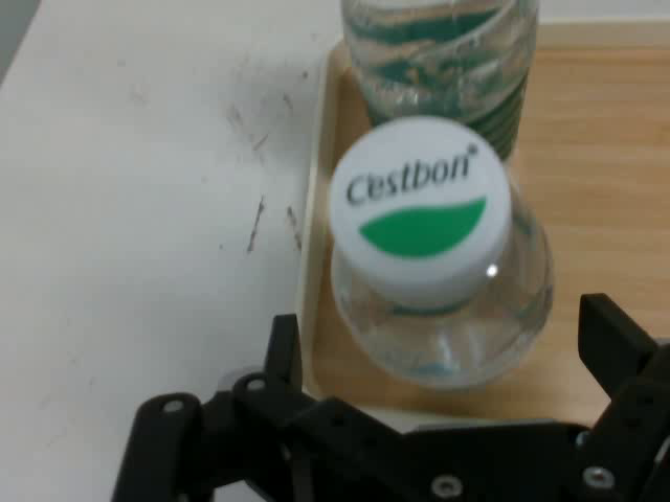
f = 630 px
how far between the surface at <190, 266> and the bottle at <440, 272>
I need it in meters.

I'd say 0.233 meters.

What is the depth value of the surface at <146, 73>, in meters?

0.356 meters from the camera.

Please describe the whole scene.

Clear plastic bottles stand on a wooden-looking tray with a pale rim, and the nearest one has a white cap with a green leaf shape and the word C'estbon. The tray sits on a white surface with some dark scuff marks. Black gripper parts reach in from the bottom of the view.

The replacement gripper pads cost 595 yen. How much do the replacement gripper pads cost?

The replacement gripper pads cost 595 yen.

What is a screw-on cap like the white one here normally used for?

It is normally used to seal a container so that the liquid inside doesn't spill.

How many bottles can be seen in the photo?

Two bottles can be seen.

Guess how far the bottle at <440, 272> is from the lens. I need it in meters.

Close to 0.105 meters.

